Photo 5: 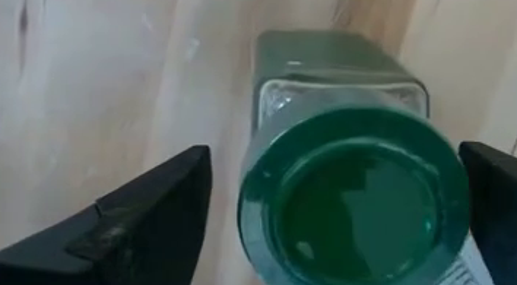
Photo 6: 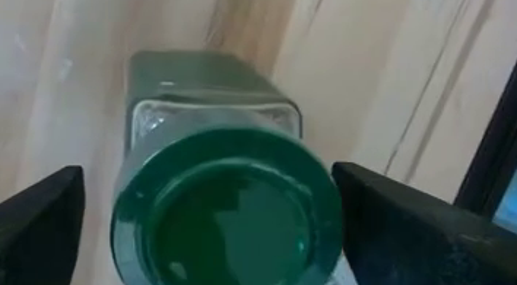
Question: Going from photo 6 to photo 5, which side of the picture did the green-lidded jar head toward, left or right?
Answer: Right

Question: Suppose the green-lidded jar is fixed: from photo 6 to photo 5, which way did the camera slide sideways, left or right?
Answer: Left

